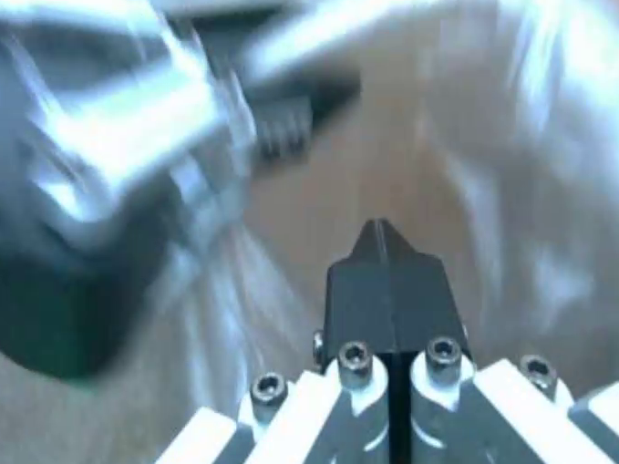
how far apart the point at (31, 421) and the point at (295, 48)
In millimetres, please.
482 mm
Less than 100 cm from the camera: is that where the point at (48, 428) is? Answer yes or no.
Yes
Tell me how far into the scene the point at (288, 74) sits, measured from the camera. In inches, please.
5.6 in
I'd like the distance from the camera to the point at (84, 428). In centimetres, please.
48.7 cm
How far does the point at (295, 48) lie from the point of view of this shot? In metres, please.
0.141 m
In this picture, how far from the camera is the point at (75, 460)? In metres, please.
0.470 m
